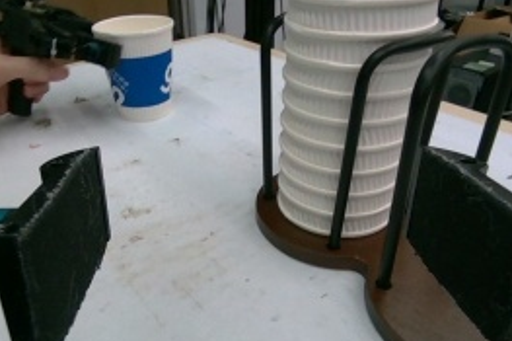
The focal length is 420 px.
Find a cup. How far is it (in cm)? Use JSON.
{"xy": [150, 45], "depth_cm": 39.6}
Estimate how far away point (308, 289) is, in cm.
24.1
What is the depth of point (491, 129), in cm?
21.1
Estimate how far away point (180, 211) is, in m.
0.31
